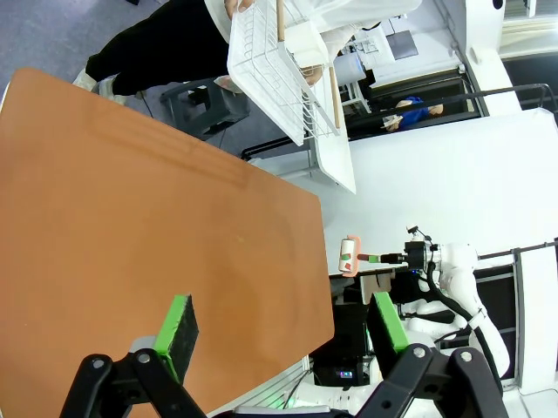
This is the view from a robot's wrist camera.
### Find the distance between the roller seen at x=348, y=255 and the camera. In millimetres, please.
Estimated at 1004 mm.

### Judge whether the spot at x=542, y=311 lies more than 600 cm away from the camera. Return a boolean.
False

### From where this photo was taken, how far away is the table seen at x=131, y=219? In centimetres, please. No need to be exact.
Approximately 49 cm.

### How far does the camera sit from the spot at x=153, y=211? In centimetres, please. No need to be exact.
Somewhere near 54 cm.

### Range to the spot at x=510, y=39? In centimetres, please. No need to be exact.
274 cm.

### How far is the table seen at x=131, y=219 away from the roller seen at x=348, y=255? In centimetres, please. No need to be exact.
My estimate is 71 cm.

